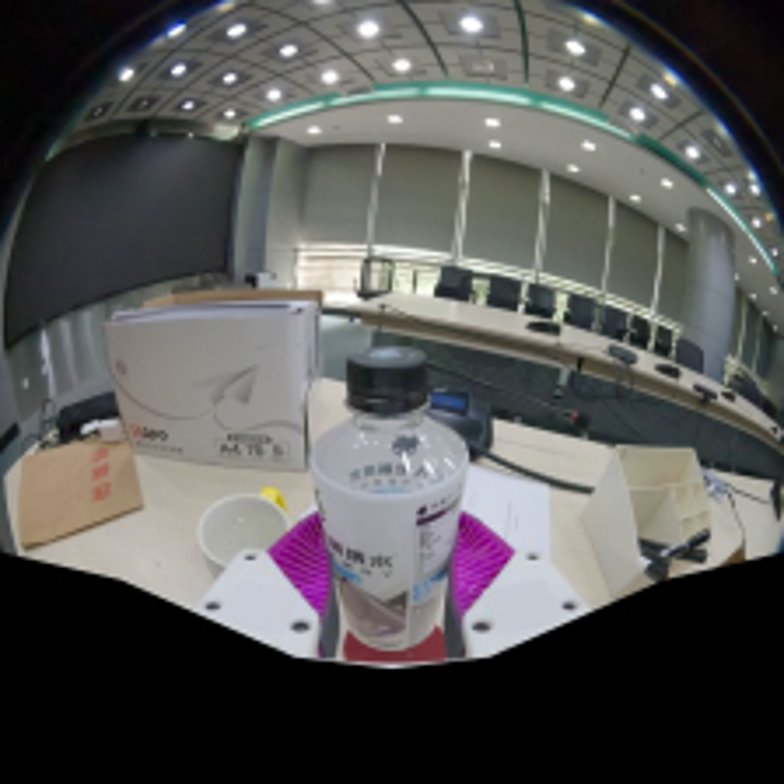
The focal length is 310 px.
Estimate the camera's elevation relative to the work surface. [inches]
11.2 inches

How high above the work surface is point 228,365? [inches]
6.2 inches

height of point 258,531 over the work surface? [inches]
1.9 inches

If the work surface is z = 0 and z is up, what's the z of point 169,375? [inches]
5.6 inches

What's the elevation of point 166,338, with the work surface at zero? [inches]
7.5 inches

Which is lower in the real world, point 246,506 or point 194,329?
Point 246,506

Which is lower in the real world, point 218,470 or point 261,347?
Point 218,470

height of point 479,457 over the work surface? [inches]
0.0 inches

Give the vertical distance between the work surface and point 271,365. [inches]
6.2 inches

